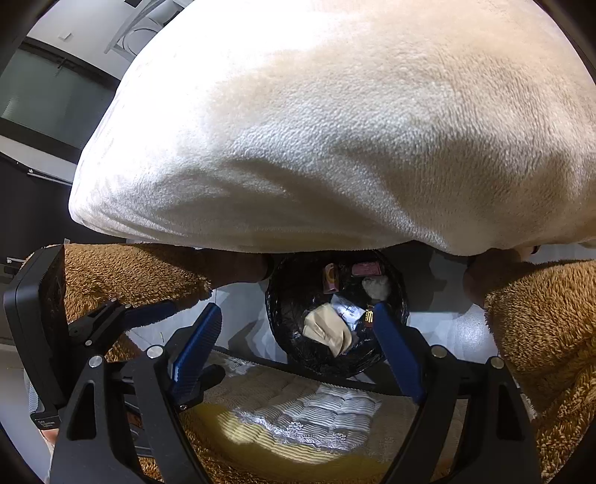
Do you see a black-lined trash bin anywhere?
Answer: yes
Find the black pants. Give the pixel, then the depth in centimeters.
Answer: not visible
What is the depth value of the big cream plush cushion at pixel (335, 130)? I need it in centimeters.
Answer: 6.6
